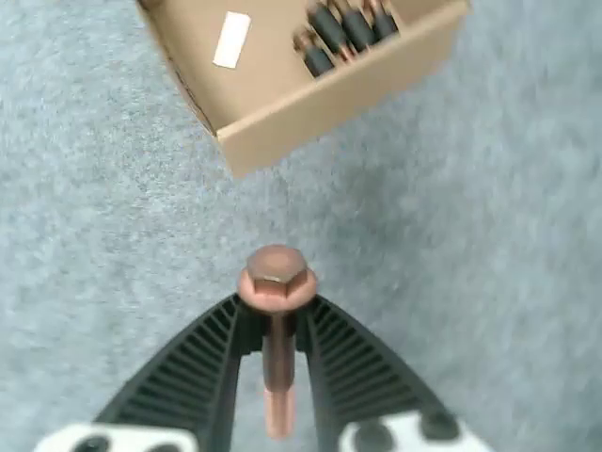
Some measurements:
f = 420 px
Can you tell how far the copper bolt @ column 275, row 281 is from the camera? Tell me briefly. Somewhere near 4.4 in.
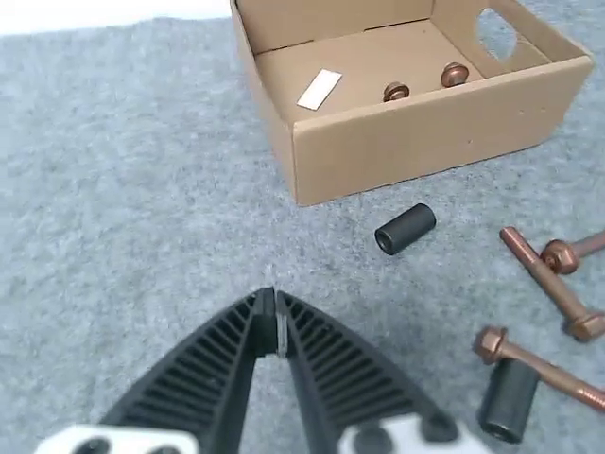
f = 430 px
Can you tell how far the box @ column 424, row 142 is from the camera? Tell me briefly. Somewhere near 10.4 in.
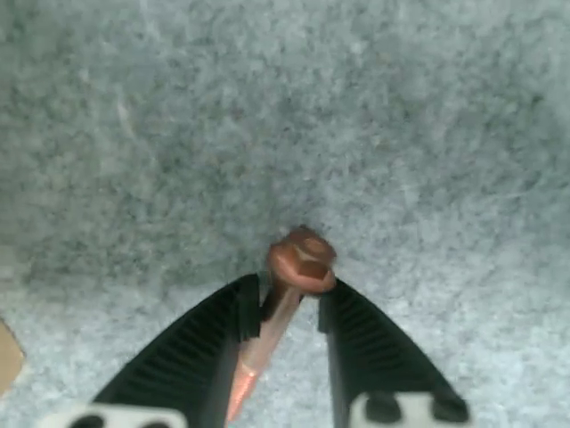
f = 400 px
Can you tell how far the copper bolt @ column 302, row 260 is from the camera? Tell me briefly. Somewhere near 4.3 in.
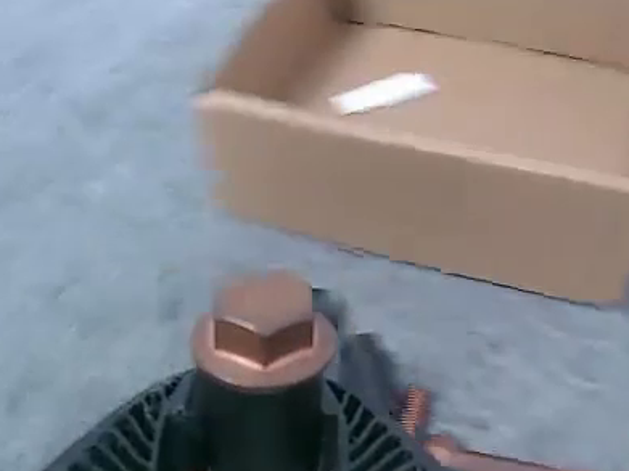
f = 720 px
Can you tell how far the black sleeve @ column 256, row 462 is from the camera? Tell me briefly. Somewhere near 4.7 in.
